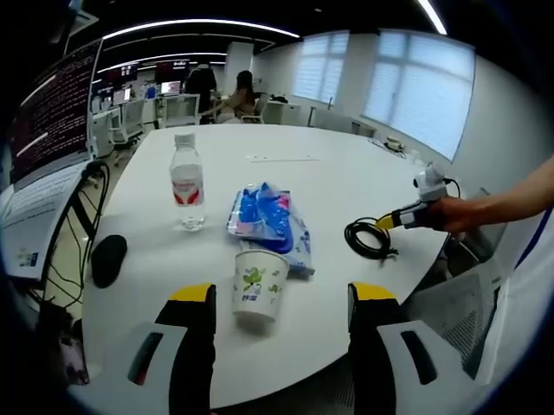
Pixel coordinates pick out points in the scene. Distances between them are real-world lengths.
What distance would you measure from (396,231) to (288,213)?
11.48 inches

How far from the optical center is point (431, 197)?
0.899 ft

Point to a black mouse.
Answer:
(108, 259)

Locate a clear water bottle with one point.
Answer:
(187, 181)

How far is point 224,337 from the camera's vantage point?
0.563 feet

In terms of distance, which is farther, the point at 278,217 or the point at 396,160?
the point at 396,160

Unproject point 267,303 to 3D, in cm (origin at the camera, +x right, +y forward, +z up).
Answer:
(-1.6, 17.9, -10.6)

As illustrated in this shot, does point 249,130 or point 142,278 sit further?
point 249,130

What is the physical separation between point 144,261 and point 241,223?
18.2cm

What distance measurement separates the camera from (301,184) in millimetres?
517

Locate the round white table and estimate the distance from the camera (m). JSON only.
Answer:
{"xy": [312, 164], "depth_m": 0.657}

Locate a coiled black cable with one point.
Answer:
(368, 238)

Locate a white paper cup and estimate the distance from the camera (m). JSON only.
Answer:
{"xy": [258, 285], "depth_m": 0.189}

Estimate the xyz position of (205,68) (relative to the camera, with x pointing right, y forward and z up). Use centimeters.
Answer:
(-101.3, 174.1, 181.2)

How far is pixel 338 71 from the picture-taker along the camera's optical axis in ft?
9.029

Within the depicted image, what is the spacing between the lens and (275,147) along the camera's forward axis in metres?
0.751

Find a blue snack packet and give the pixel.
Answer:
(264, 216)

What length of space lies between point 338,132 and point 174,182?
146.1 centimetres

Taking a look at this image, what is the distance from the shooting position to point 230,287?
233 millimetres

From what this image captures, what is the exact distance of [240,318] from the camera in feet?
0.649

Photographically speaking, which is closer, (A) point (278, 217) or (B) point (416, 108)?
(A) point (278, 217)

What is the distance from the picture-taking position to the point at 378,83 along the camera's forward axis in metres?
2.144

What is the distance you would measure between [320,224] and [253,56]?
721.3 centimetres
